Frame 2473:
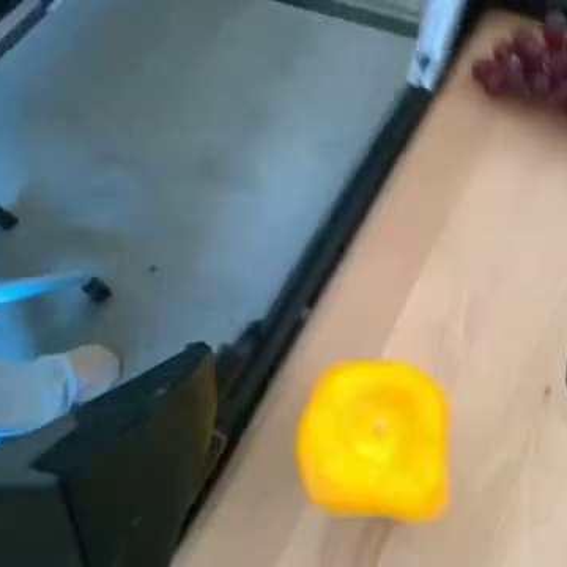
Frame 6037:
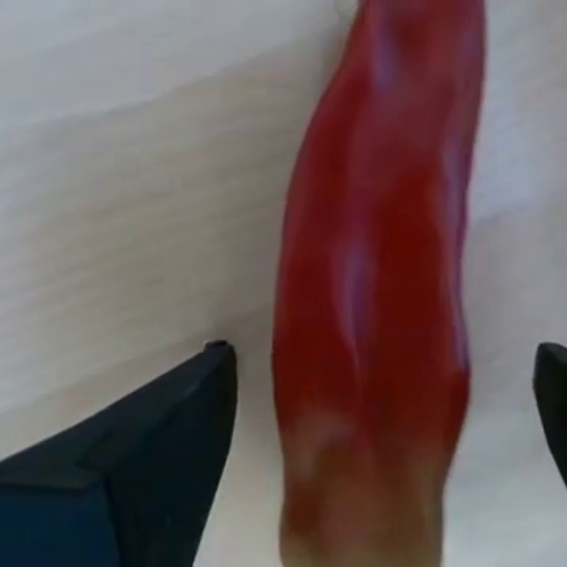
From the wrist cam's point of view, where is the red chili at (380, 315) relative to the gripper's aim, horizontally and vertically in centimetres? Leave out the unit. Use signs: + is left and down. (0.3, -2.0)
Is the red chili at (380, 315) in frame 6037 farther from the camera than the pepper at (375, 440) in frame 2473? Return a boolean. False
